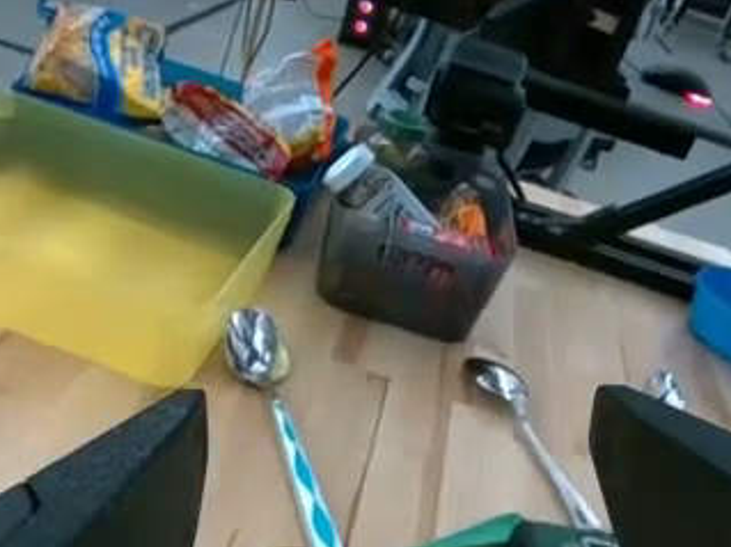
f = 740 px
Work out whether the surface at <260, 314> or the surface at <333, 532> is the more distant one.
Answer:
surface at <260, 314>
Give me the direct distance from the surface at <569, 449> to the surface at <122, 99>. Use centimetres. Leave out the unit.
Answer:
42.8
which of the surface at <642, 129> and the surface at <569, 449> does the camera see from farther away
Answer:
surface at <642, 129>
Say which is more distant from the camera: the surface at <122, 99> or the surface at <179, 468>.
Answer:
surface at <122, 99>
